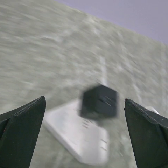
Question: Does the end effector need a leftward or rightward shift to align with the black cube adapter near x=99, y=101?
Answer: right

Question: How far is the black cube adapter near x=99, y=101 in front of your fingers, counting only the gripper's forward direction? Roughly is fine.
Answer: around 6 centimetres

